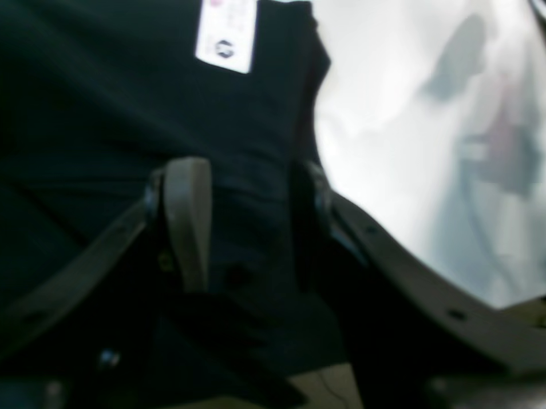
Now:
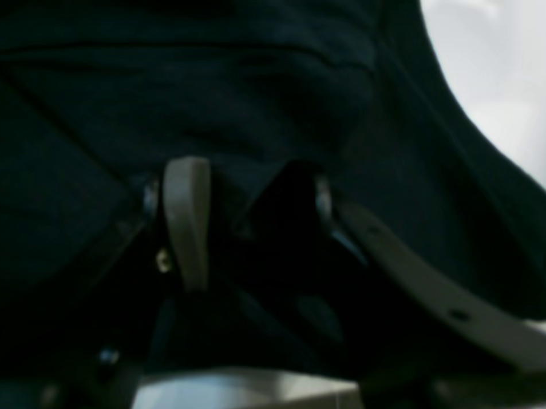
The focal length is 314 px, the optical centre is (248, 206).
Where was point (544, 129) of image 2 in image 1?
[398, 196]
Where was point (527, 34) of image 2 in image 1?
[384, 136]
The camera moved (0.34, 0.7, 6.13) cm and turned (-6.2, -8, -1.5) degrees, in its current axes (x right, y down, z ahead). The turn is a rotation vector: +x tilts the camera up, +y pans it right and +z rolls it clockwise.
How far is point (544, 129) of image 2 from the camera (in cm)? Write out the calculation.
In image 1: (398, 196)
Lens distortion: small
With the camera's turn undone = (398, 196) rotated by (6.2, 8, 1.5) degrees = (459, 164)
Shift in x = 459 - 544 = -85 px
Pixels from centre = 459 - 248 = 211 px
Depth = (focal length * move right - pixels from centre * move ahead) / shift = (314 * 0.34 - 211 * 6.13) / (-85) = (106.76 - 1293.43) / (-85) = -1186.67 / (-85) = 14.0 cm
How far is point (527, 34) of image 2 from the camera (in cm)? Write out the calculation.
In image 1: (384, 136)
Lens distortion: small
With the camera's turn undone = (384, 136) rotated by (6.2, 8, 1.5) degrees = (448, 97)
Shift in x = 448 - 527 = -79 px
Pixels from centre = 448 - 248 = 200 px
Depth = (focal length * move right - pixels from centre * move ahead) / shift = (314 * 0.34 - 200 * 6.13) / (-79) = (106.76 - 1226) / (-79) = -1119.24 / (-79) = 14.2 cm
